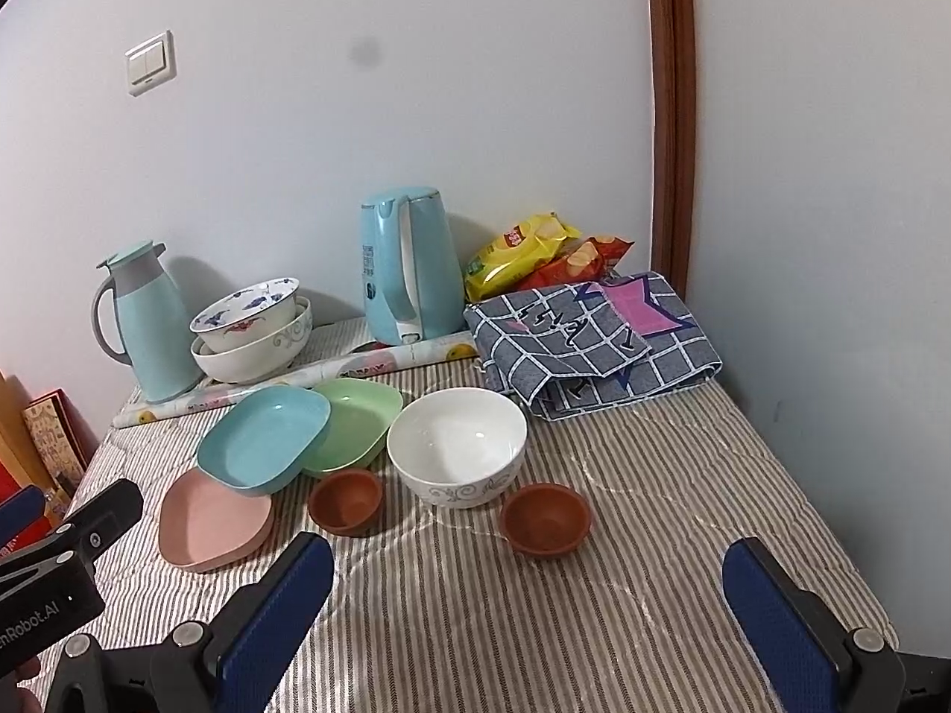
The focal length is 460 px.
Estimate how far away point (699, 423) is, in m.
0.481
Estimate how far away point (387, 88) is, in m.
0.533
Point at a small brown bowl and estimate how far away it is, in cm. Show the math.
Location: (546, 519)
Edges: (500, 520), (590, 520)
Size in pixels = 590 - 500 = 90 px
Physical size: about 7.3 cm
Distance from the camera = focal length * physical size / size in pixels = 460 * 7.3 / 90 = 37.3 cm
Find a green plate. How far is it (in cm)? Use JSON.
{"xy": [364, 408], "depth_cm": 52.1}
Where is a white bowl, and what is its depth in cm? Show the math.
Location: (455, 445)
Edges: (387, 447), (524, 447)
Size in pixels = 524 - 387 = 137 px
Physical size: about 12.1 cm
Distance from the camera = focal length * physical size / size in pixels = 460 * 12.1 / 137 = 40.6 cm
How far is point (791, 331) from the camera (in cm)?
52.5
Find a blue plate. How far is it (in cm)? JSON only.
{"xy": [256, 449], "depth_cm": 42.6}
